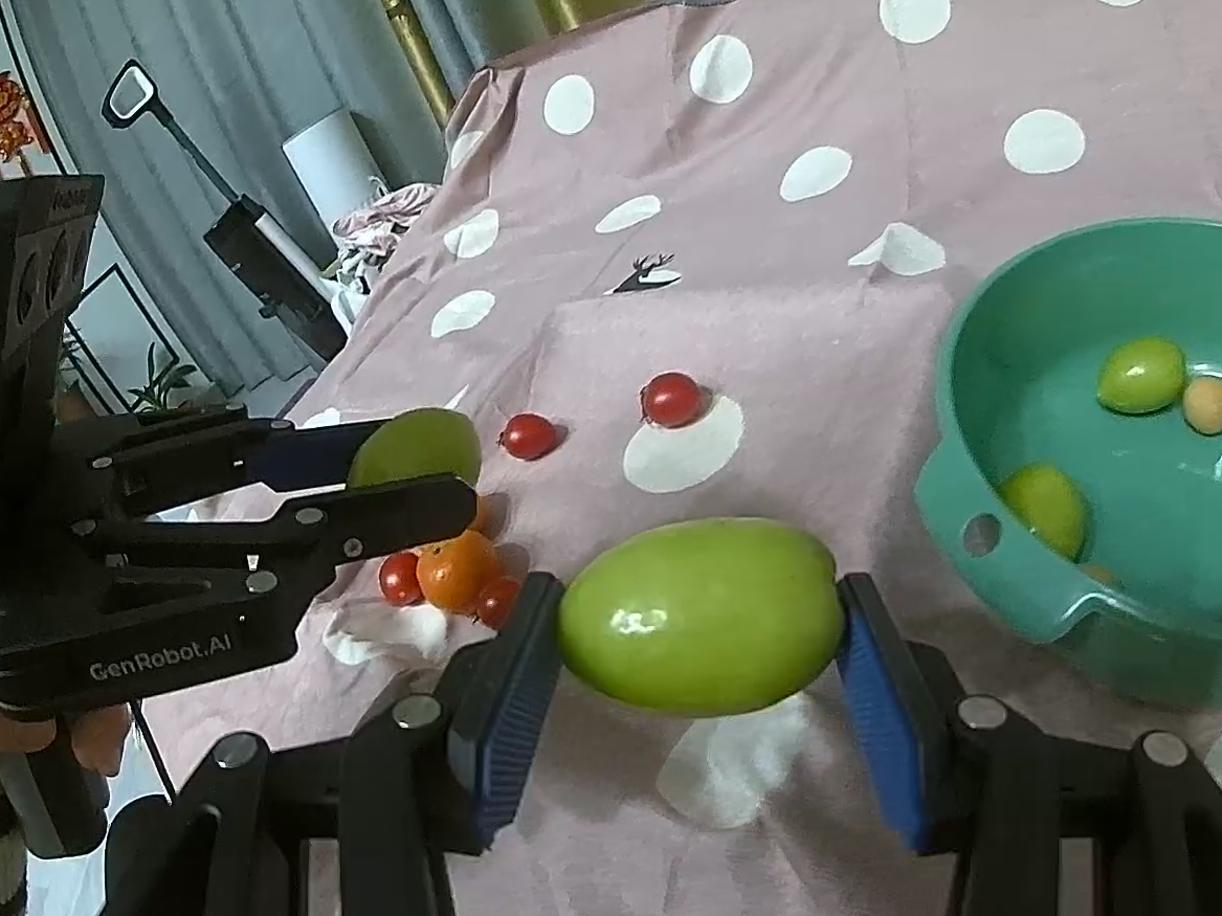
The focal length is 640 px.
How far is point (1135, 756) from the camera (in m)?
0.062
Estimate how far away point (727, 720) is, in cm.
19.4
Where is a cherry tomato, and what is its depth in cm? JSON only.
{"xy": [675, 401], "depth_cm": 34.4}
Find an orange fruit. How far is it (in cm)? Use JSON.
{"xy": [460, 566], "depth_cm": 28.4}
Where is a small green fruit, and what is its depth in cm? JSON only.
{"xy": [1140, 378], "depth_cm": 23.2}
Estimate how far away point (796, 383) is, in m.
0.336
